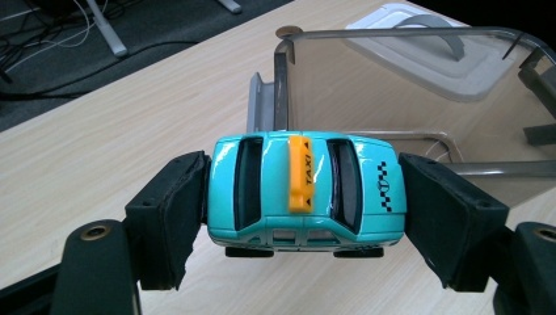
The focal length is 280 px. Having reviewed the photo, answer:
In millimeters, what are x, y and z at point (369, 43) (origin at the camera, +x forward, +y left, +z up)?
(272, -89, 108)

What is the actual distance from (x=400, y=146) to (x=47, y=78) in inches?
72.25

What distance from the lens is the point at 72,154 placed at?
0.359 m

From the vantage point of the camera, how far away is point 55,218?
306 millimetres

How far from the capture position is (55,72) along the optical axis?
152.1cm

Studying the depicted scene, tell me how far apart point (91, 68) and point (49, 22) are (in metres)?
0.686

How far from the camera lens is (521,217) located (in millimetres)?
290

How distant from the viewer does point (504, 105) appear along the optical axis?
285mm

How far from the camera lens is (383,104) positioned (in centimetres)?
32.9

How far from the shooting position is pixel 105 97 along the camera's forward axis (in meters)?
0.421

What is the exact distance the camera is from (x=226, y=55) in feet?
1.554

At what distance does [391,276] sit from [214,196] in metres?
0.237

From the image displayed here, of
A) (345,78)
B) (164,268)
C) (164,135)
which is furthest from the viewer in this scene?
(164,135)

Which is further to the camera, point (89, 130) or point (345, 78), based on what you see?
point (89, 130)

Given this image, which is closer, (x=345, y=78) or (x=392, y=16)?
(x=345, y=78)

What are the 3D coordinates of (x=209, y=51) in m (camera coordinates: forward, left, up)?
(0.483, 0.115, 0.179)

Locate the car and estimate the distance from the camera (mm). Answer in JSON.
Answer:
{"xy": [304, 188], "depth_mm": 80}

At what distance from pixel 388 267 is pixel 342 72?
0.197 m
